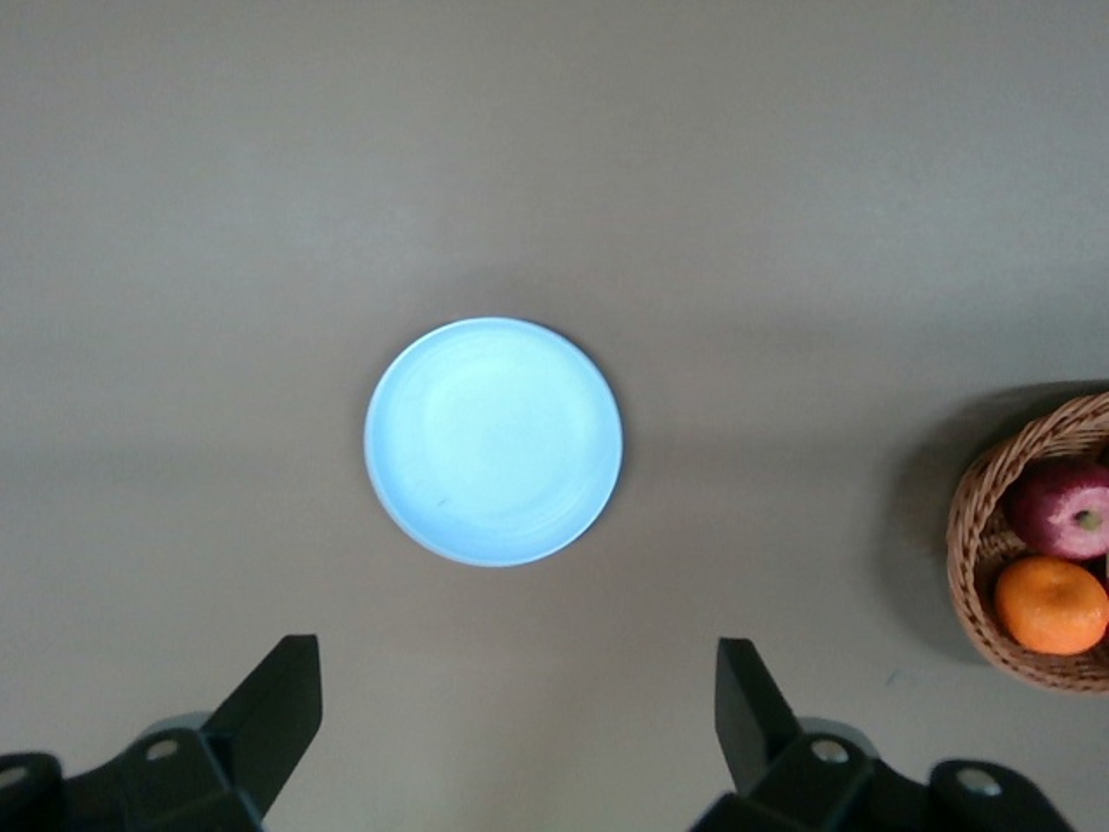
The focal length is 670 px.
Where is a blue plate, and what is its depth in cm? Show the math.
Location: (494, 441)
Edge pixels: (364, 442), (622, 442)
Span in the image = 622 - 364 = 258 px
Physical span ≈ 20.2 cm
Distance from the camera = focal length * physical span / span in the image = 670 * 20.2 / 258 = 52.5 cm
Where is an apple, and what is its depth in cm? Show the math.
Location: (1068, 510)
Edge pixels: (1052, 458), (1052, 555)
Span in the image = 555 - 458 = 97 px
Physical span ≈ 7.0 cm
Distance from the camera = focal length * physical span / span in the image = 670 * 7.0 / 97 = 48.4 cm
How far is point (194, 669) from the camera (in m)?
0.599
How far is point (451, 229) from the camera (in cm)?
51.1
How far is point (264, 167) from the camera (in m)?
0.503
